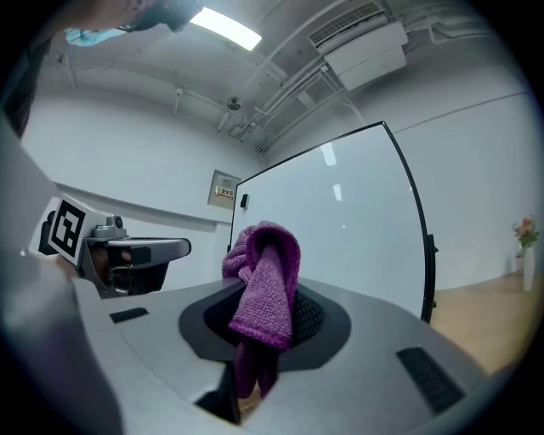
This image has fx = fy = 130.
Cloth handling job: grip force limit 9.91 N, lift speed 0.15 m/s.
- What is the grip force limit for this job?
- The grip force limit is 9.91 N.
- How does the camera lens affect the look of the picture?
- Wide fisheye distortion with dark corners
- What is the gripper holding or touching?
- It appears to be holding a purple cloth.
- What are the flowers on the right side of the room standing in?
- The flowers are in a white vase.
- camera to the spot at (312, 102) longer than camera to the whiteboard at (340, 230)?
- Yes.
